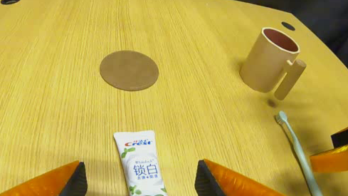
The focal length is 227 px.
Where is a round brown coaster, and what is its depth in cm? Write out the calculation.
Location: (130, 70)
Edges: (100, 63), (157, 77)
Span in the image = sqrt((157 - 100)^2 + (77 - 63)^2) = 59 px
True span: about 9.0 cm
Depth = focal length * true span / span in the image = 227 * 9.0 / 59 = 34.6 cm
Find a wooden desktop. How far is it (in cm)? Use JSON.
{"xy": [11, 85], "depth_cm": 28.0}
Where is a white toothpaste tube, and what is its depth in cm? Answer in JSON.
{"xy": [146, 188], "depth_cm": 19.3}
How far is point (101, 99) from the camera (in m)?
0.293
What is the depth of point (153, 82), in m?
0.332
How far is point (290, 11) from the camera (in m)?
0.701
